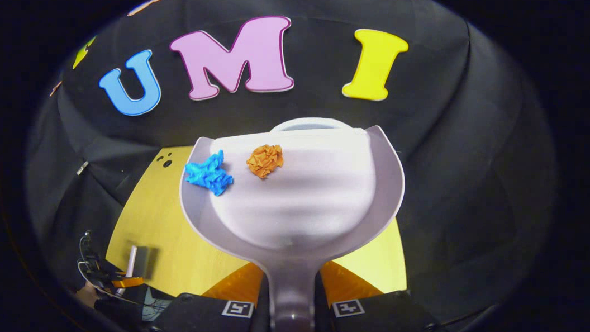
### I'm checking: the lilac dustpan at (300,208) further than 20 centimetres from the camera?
nope

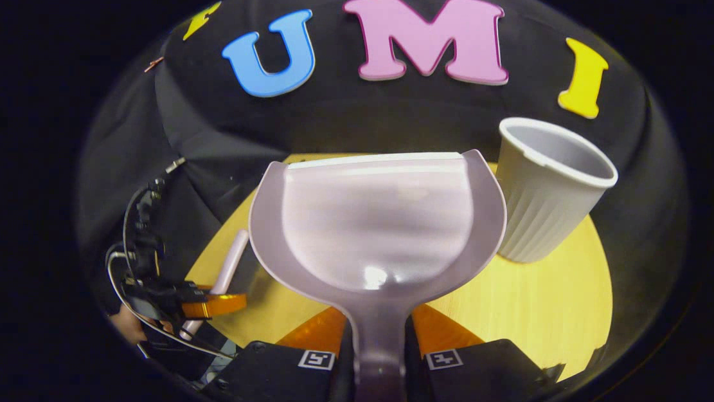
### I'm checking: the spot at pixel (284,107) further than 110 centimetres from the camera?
nope

